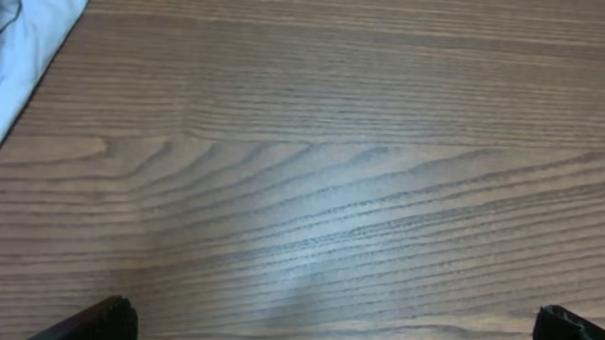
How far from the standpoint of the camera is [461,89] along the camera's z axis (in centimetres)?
31.6

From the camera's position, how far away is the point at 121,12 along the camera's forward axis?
296mm

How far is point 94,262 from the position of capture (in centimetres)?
25.9

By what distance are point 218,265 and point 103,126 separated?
115 millimetres

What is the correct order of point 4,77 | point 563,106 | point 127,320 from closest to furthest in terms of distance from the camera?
point 127,320
point 4,77
point 563,106

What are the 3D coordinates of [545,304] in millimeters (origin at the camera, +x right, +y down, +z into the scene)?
(175, 97, 286)

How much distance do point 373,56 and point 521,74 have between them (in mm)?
125

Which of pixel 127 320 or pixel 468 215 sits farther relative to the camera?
pixel 468 215

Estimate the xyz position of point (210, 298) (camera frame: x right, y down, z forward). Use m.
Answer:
(-0.056, 0.079, 0.262)

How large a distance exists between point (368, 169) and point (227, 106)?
0.11 metres

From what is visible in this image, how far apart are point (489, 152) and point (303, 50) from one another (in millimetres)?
159

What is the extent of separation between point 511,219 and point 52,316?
30.5cm

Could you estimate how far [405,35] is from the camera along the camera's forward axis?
1.049 feet

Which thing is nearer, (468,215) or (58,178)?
(58,178)

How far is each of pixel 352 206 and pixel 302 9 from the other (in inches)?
5.96

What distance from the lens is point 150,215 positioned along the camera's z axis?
268 mm

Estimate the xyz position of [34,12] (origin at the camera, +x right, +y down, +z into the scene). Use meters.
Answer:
(-0.165, -0.098, 0.272)

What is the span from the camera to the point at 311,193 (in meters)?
0.28

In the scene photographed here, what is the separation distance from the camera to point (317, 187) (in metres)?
0.28

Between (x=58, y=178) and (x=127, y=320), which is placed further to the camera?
(x=58, y=178)

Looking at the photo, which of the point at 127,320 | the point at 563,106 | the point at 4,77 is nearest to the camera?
the point at 127,320

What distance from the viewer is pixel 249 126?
0.29 meters

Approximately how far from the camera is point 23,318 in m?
0.25
